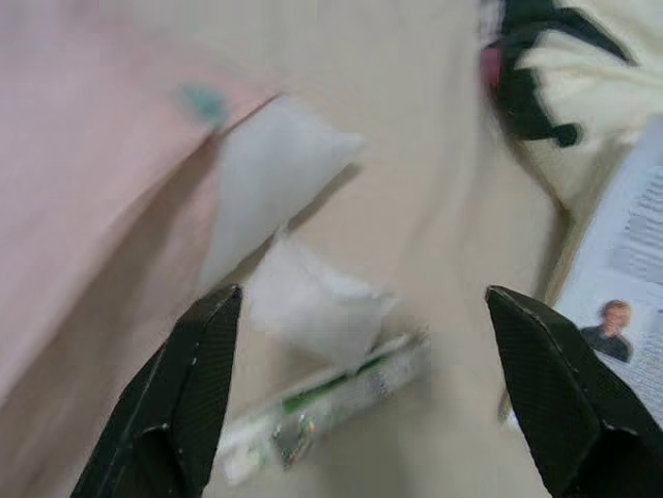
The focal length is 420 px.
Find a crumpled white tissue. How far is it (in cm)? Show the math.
Pixel: (317, 302)
Edges: (254, 270), (373, 343)
Size in the image = √((373 − 254)² + (343 − 270)²) = 140 px
Actual size ≈ 9.7 cm
Distance from the camera = focal length × actual size ÷ size in the image = 420 × 9.7 ÷ 140 = 29.1 cm
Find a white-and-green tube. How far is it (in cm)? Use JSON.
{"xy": [333, 406], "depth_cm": 25.9}
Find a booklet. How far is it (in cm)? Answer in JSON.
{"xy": [622, 310], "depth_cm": 25.0}
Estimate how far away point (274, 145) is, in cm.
26.5
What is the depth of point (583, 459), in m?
0.069
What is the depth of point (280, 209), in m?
0.308
